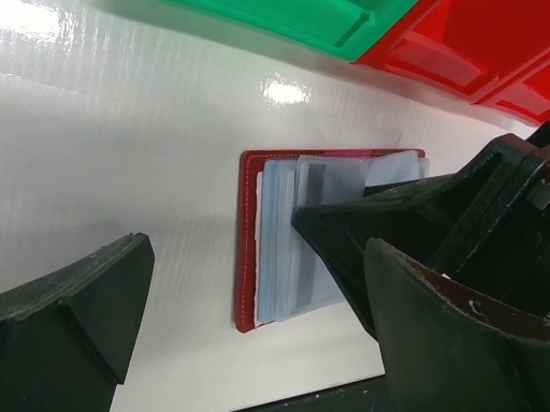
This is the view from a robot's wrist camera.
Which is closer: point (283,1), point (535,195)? Point (535,195).
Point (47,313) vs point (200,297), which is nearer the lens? Point (47,313).
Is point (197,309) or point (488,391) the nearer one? Point (488,391).
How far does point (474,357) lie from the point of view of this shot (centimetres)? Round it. 7 cm.
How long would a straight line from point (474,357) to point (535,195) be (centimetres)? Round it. 10 cm.
